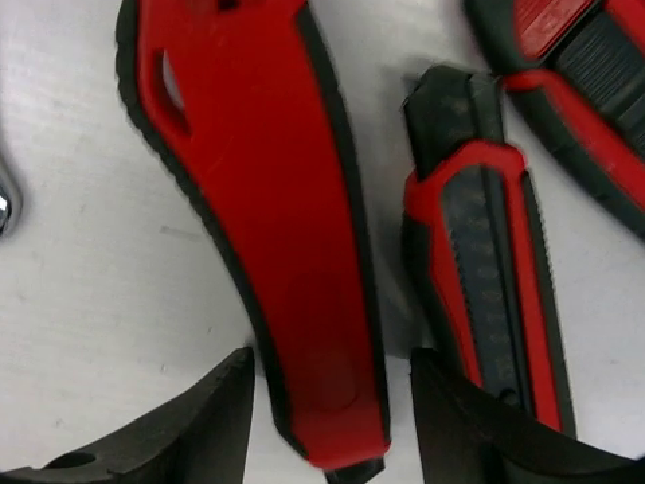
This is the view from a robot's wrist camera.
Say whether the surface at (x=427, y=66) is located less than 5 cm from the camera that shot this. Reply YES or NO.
NO
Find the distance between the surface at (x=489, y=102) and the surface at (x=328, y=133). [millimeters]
34
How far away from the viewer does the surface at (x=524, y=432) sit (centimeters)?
8.1
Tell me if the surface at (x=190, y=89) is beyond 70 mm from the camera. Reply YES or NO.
YES
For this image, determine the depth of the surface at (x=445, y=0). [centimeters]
11.1
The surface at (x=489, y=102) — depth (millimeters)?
108
